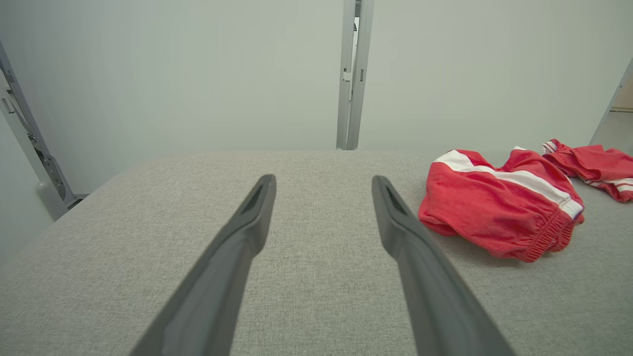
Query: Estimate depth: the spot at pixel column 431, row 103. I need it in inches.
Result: 31.2
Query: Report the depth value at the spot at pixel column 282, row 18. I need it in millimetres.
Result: 656
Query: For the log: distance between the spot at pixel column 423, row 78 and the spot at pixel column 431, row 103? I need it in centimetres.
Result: 8.9
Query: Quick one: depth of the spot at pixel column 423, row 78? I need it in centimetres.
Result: 75.4
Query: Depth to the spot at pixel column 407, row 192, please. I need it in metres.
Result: 0.363
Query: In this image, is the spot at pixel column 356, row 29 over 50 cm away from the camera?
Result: Yes.
